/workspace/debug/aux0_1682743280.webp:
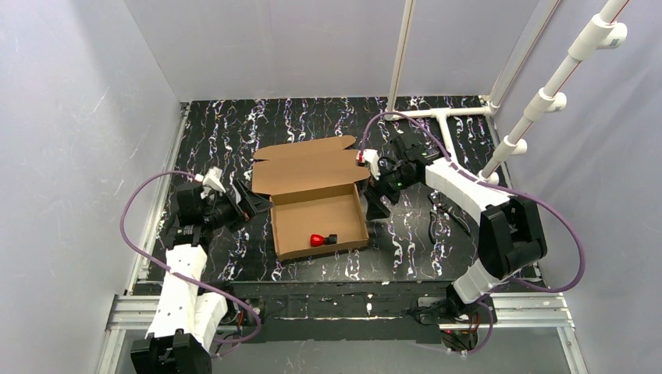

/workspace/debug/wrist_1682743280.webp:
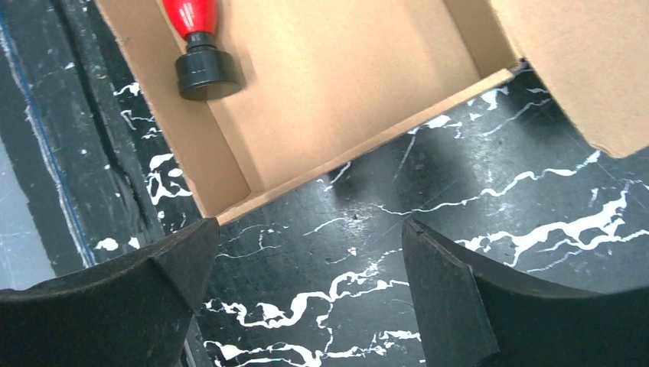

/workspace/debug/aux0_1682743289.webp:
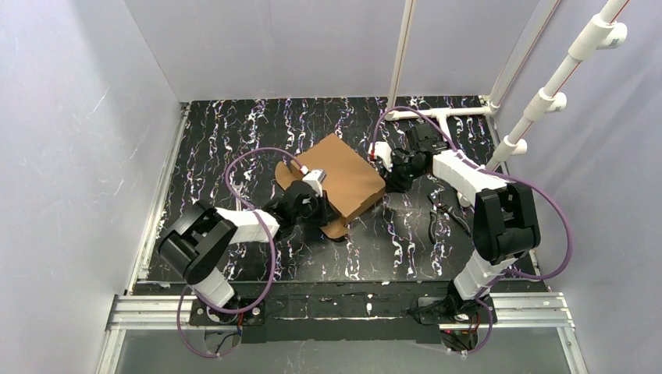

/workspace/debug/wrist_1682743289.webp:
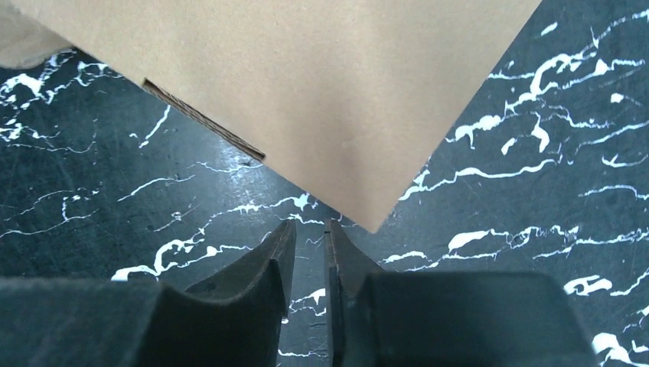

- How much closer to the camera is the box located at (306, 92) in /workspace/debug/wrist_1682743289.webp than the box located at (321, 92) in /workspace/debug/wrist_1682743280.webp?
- 0.091 m
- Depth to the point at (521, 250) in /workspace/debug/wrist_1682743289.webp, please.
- approximately 0.218 m
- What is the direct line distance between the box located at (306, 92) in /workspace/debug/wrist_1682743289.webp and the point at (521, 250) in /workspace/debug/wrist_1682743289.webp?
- approximately 0.179 m
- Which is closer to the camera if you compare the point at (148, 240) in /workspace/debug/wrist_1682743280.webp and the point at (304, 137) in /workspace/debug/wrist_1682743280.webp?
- the point at (304, 137) in /workspace/debug/wrist_1682743280.webp
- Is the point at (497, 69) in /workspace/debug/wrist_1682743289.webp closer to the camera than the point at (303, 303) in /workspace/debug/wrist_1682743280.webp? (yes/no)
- yes
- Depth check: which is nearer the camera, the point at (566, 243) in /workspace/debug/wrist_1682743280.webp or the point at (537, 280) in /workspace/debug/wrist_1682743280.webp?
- the point at (537, 280) in /workspace/debug/wrist_1682743280.webp
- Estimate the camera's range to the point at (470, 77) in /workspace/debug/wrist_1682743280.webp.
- approximately 0.201 m
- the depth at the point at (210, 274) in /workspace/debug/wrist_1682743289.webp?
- approximately 0.223 m
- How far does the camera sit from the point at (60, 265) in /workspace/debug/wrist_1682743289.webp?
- approximately 0.224 m
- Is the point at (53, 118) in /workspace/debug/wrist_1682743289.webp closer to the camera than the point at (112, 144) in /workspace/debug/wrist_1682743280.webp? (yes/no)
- yes
